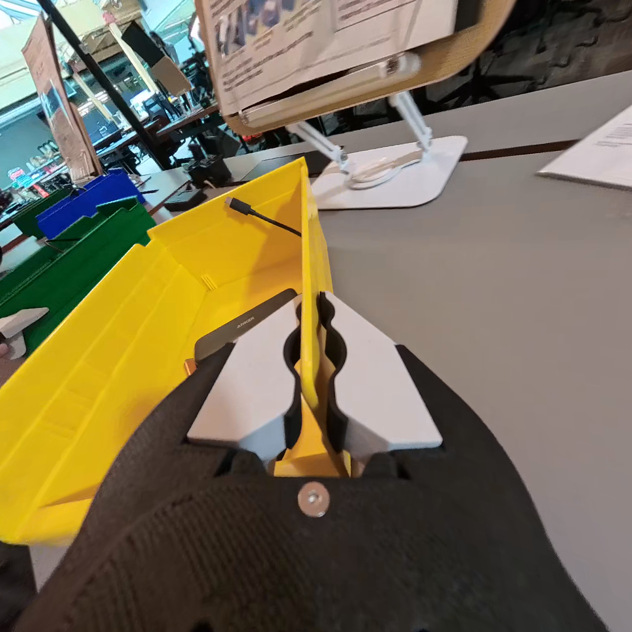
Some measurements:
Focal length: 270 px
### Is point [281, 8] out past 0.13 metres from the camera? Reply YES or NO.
YES

